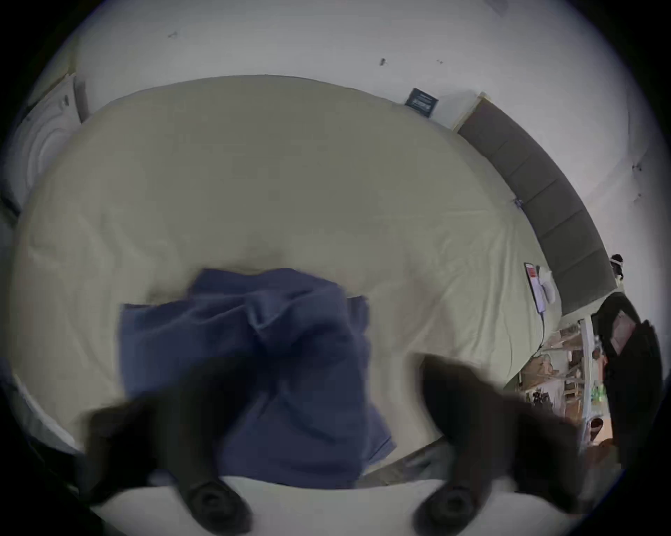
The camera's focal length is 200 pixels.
Input: What distance is the point at (355, 268) from the camera at? No need to be exact. Answer in a sentence.
Output: The estimated depth of the point at (355, 268) from the camera is 25 cm.
Input: what depth is the point at (406, 319) at
No need to be exact. Answer in a sentence.
Output: By my estimate, the point at (406, 319) is 24 cm from the camera.
Input: what is distance of the point at (348, 205) to the camera
No need to be exact. Answer in a sentence.
Output: Relative to the camera, the point at (348, 205) sits at a depth of 29 cm.
